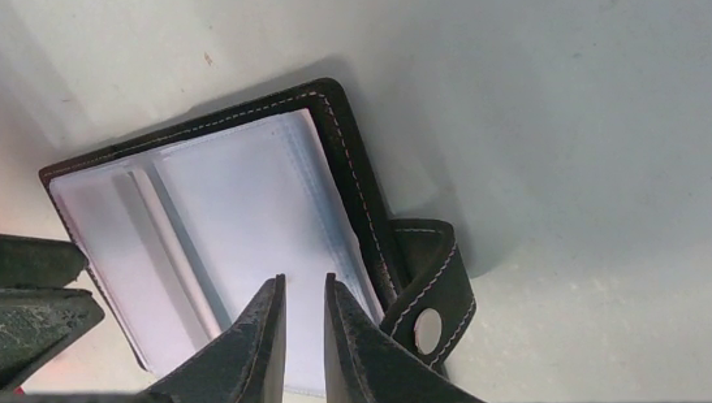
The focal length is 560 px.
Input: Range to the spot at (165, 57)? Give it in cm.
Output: 16.9
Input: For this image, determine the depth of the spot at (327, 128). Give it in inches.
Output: 5.7
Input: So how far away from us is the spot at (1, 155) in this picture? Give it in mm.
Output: 246
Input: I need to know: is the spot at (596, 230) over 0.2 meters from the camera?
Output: nope
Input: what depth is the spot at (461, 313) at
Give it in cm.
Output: 14.1
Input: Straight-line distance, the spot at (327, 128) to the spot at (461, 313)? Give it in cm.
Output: 5.7
